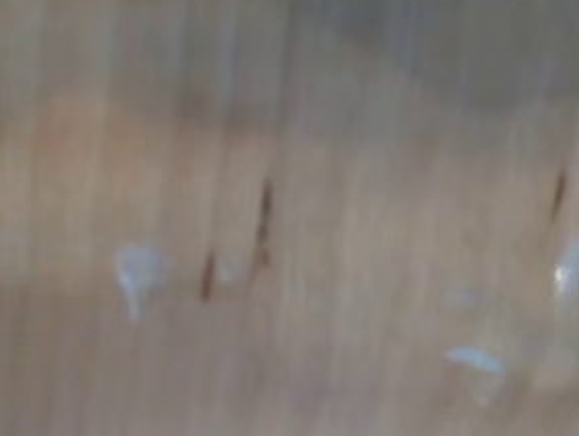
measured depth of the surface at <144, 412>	0.142 meters
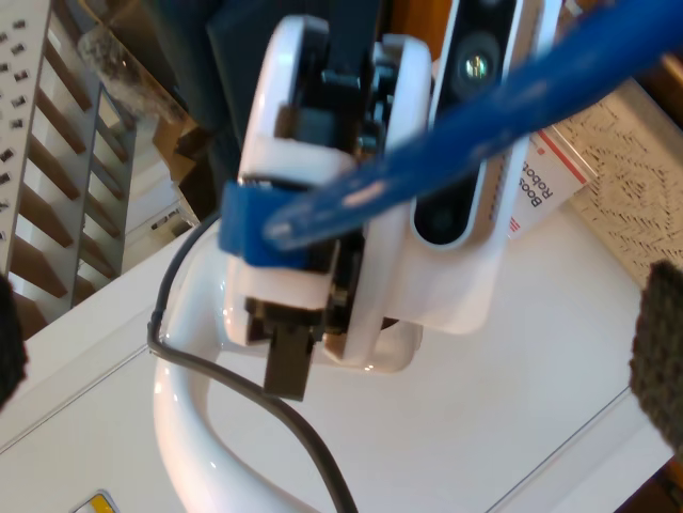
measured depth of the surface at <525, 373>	1.571 meters
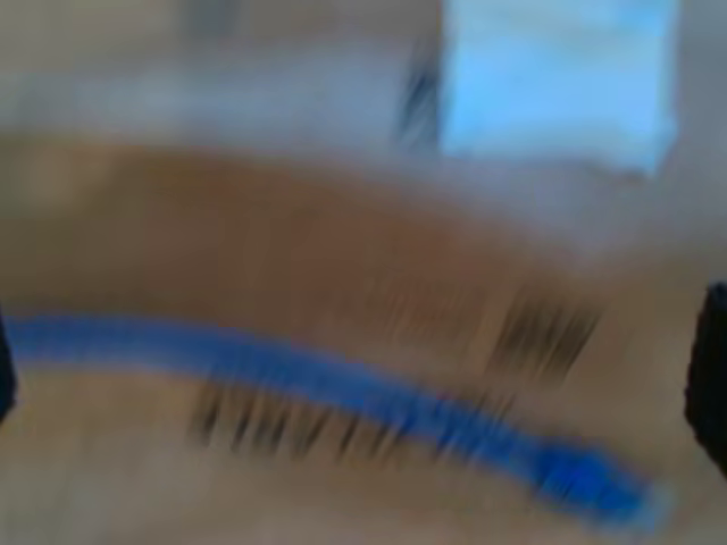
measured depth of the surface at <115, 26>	0.291 meters
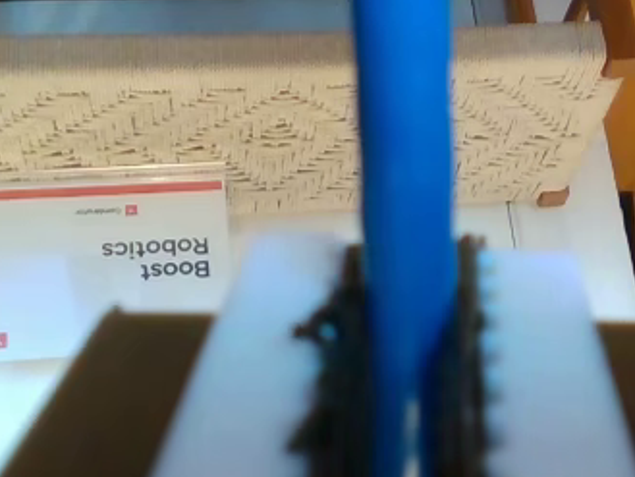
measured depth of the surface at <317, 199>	1.776 meters
